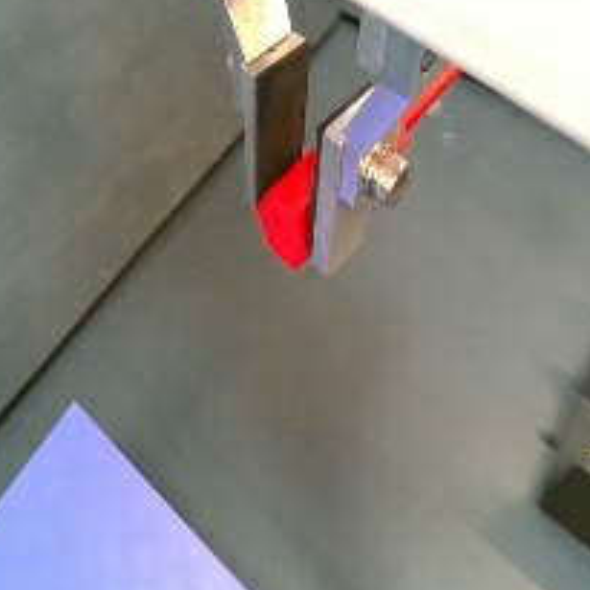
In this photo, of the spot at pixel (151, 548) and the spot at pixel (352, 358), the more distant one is the spot at pixel (352, 358).
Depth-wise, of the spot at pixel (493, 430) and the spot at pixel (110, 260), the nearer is the spot at pixel (493, 430).
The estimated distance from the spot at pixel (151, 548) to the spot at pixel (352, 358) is 6 inches.
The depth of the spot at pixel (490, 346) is 11 inches.
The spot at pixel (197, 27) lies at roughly 14 inches from the camera.
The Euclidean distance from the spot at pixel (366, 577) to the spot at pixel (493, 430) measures 4 inches.
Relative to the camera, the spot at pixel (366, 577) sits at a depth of 9 inches.
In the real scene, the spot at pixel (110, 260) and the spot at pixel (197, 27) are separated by 6 inches, point to point.
